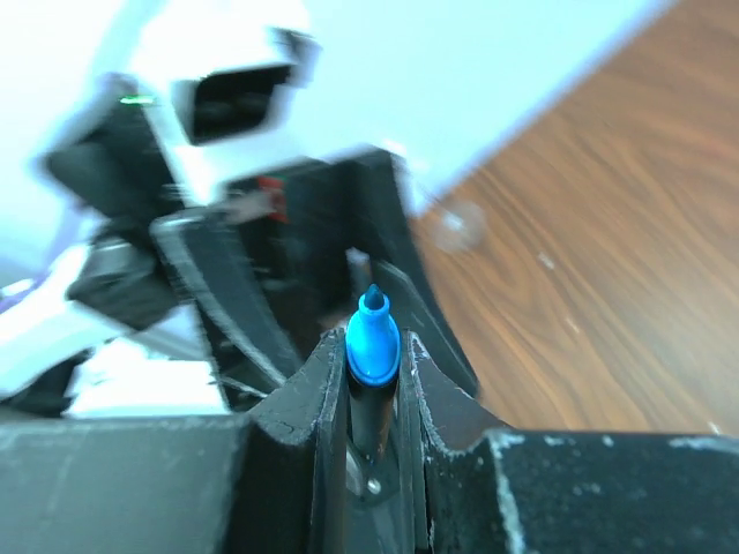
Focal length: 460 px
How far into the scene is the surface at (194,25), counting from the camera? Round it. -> 6 in.
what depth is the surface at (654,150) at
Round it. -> 20 in.
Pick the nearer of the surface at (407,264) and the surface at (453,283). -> The surface at (407,264).
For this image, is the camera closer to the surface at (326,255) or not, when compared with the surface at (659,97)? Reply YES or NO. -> YES.
